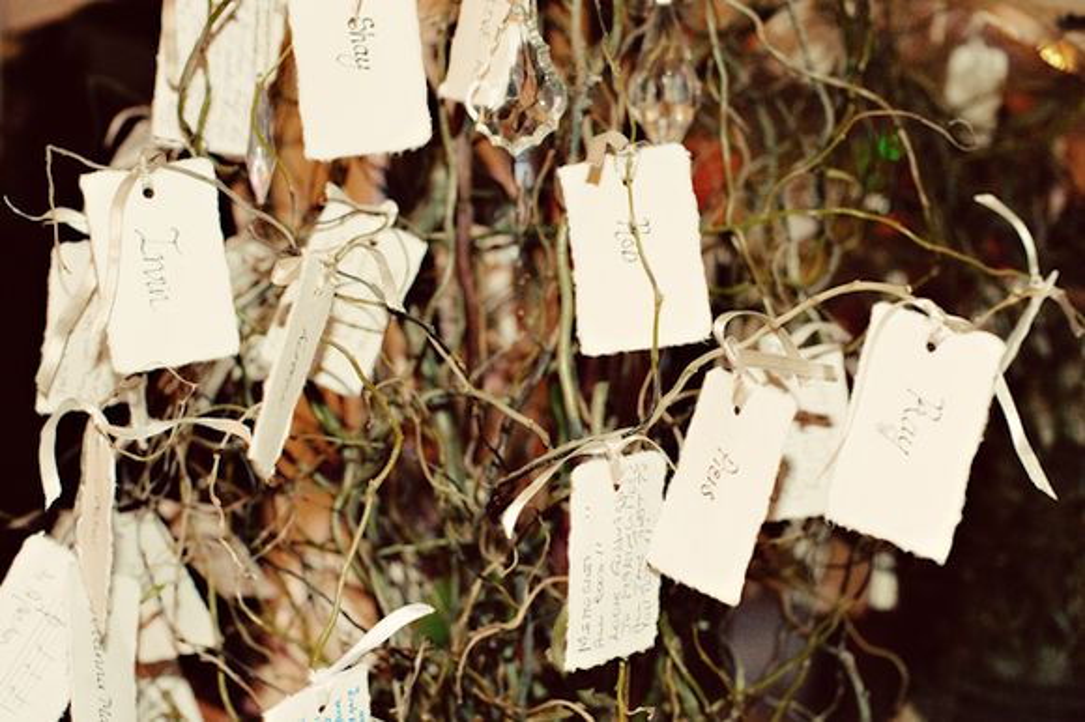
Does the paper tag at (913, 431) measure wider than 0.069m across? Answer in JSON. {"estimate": false}
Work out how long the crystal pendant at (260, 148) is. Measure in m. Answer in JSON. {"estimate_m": 0.048}
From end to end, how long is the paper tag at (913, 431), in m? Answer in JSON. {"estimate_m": 0.084}
